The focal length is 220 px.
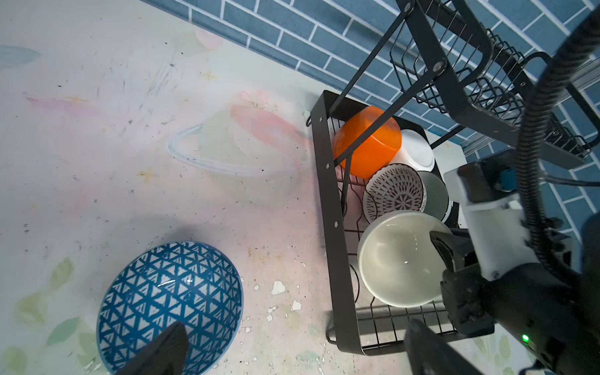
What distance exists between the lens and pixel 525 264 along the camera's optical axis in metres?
0.17

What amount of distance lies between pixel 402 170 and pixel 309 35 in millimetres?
346

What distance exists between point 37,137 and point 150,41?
0.749 feet

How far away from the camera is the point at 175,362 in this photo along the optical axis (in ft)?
0.26

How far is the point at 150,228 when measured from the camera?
0.900ft

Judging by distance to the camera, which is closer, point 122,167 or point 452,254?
point 452,254

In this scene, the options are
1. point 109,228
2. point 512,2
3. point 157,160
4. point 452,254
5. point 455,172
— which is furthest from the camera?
point 512,2

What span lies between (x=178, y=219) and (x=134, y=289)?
0.320ft

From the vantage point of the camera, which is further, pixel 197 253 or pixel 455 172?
pixel 197 253

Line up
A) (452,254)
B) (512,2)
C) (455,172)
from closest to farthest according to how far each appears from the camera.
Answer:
(455,172), (452,254), (512,2)

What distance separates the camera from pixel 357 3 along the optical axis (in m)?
0.46

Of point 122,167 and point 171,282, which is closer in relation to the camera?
point 171,282

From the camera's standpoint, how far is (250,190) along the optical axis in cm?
35.4

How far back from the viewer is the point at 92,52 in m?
0.34

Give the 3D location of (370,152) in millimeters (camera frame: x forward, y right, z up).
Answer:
(389, 121, 55)

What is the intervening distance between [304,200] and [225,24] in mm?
399

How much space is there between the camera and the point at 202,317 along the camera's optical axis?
0.769ft

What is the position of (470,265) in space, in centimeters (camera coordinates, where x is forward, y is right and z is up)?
(18.9, 14.4, -6.2)

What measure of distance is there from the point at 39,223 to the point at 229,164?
220 mm

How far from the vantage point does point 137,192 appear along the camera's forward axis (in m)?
0.28

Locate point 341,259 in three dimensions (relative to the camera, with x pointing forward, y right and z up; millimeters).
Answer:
(303, 56, -94)

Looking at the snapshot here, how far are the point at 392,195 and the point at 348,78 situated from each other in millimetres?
333

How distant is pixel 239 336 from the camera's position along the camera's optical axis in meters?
0.27
